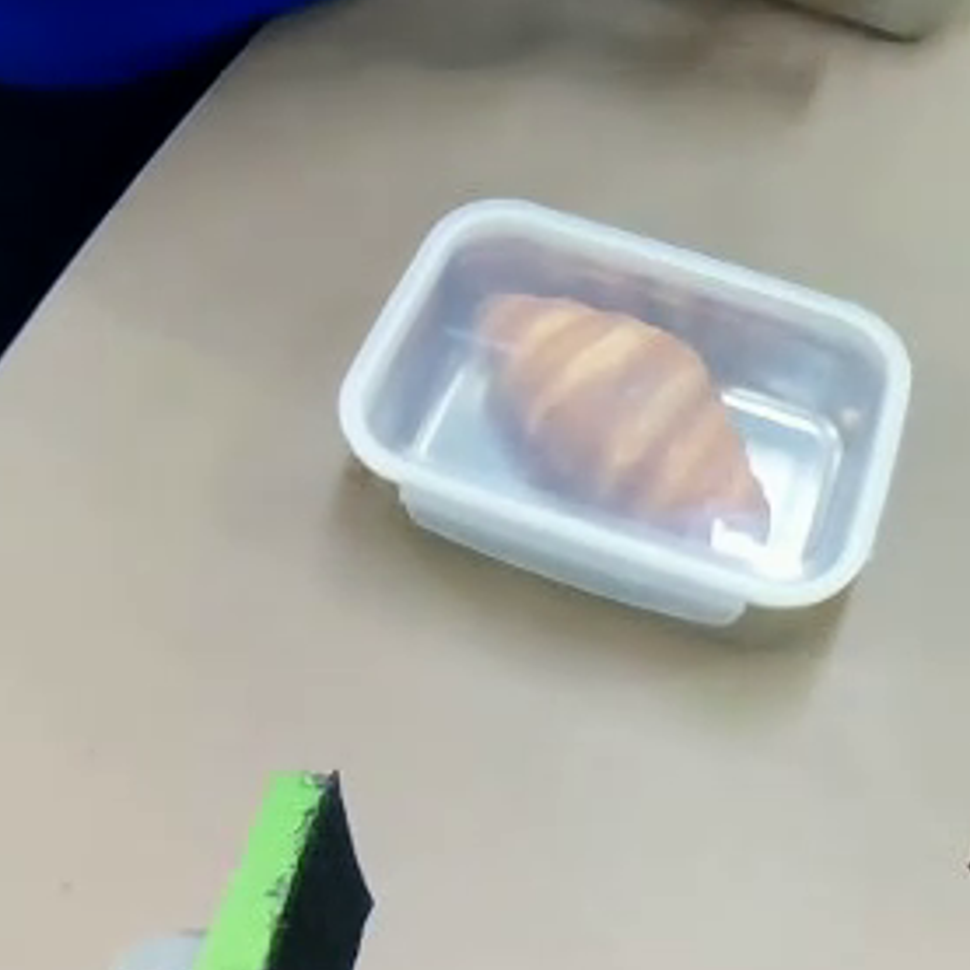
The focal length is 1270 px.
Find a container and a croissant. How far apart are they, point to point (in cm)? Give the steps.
Container: at (807, 379), depth ≈ 50.7 cm
Croissant: at (607, 397), depth ≈ 47.3 cm
Difference in the image plane ≈ 7.9 cm
Depth difference = 50.7 - 47.3 = 3.4 cm
Total distance = sqrt(difference in the image plane^2 + depth difference^2) = sqrt(7.9^2 + 3.4^2) = 8.6 cm
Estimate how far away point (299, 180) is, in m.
0.57
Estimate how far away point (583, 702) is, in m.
0.45
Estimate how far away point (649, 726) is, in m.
0.44
